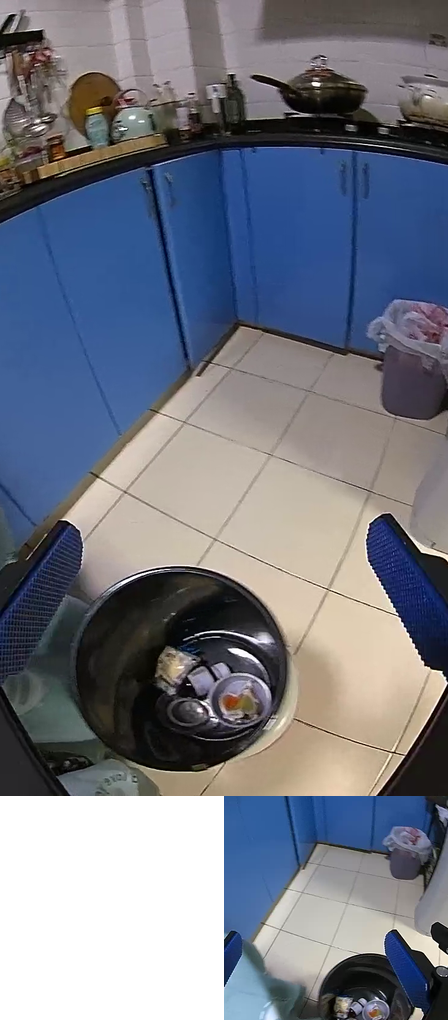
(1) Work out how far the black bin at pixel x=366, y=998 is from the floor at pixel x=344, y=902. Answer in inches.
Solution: 26.5 inches
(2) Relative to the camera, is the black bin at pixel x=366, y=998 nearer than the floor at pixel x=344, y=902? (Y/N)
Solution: Y
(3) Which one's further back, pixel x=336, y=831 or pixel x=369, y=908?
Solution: Pixel x=336, y=831
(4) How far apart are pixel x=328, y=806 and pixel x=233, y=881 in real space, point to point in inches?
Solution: 35.9 inches
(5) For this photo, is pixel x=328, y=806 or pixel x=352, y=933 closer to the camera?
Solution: Pixel x=352, y=933
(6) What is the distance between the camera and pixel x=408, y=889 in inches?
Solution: 47.4 inches
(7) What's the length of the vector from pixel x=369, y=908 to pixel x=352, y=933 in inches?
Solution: 8.1 inches
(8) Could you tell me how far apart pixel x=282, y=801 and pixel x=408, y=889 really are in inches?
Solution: 38.2 inches
